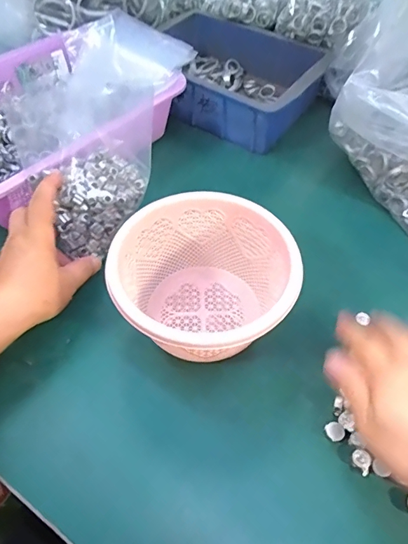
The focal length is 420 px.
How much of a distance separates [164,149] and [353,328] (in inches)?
13.09

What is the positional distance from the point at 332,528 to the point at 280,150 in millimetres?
429

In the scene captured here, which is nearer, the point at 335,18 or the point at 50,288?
the point at 50,288

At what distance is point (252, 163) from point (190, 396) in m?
0.320

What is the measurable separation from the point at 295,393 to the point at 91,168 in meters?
0.280

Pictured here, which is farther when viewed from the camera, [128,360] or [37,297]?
[128,360]

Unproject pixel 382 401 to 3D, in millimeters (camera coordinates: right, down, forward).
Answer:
(113, 83, 265)

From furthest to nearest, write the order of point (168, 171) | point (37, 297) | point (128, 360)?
1. point (168, 171)
2. point (128, 360)
3. point (37, 297)

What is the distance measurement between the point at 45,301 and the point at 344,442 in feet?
0.862

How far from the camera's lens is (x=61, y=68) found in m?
0.571

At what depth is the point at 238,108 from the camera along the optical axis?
0.516 metres

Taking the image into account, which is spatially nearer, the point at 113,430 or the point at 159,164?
the point at 113,430

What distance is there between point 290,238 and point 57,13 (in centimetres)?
53.7

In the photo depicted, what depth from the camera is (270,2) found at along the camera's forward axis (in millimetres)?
604

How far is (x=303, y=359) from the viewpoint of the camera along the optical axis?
36.8cm

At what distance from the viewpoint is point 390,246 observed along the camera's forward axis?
18.54 inches

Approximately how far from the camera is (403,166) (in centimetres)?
43.7

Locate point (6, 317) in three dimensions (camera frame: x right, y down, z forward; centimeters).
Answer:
(-15.3, 3.5, 32.2)

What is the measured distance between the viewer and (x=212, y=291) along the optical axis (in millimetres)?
412

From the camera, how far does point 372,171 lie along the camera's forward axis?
1.550 ft

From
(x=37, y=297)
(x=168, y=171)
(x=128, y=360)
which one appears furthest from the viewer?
(x=168, y=171)

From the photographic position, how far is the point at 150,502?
30.9 centimetres

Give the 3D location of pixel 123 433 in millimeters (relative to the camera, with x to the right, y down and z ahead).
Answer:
(-66, 132, 340)
